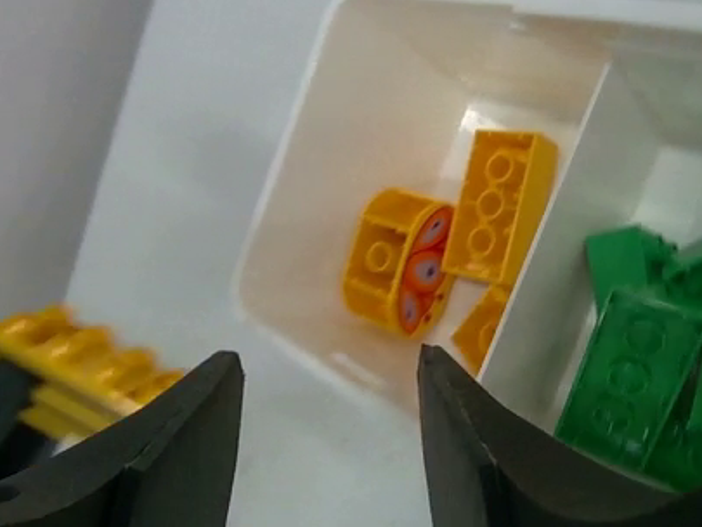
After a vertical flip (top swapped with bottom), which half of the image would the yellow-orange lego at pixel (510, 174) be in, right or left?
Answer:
Right.
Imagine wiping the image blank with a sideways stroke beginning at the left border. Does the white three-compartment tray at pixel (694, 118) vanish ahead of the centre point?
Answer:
No.
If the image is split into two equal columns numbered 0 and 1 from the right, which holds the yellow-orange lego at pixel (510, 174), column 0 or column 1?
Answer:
Column 0.
